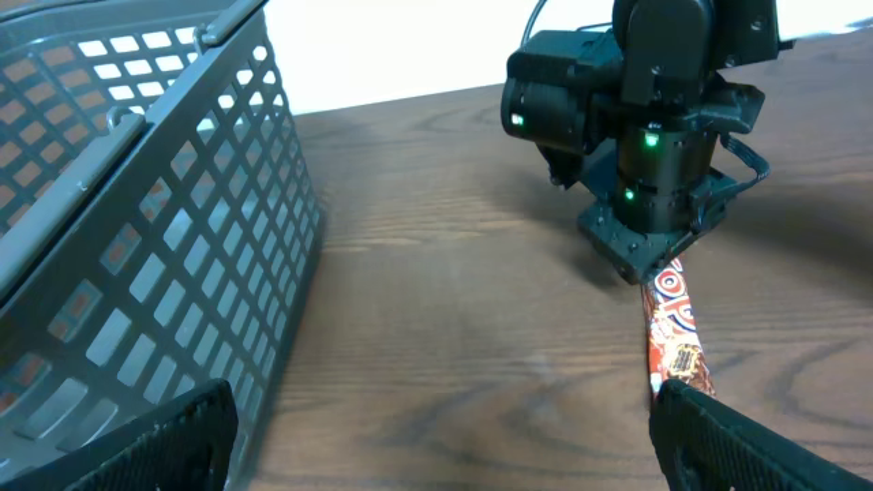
Q1. In the image, to move the basket at 161,220 to the wrapper, is the direction down or up?
A1. down

Q2. With the wrapper as the reference, is the basket at 161,220 to its left or right in the image?
A2. left

Q3. Would carrying the wrapper to the basket at 161,220 move it farther from the camera or closer to the camera?
A3. closer

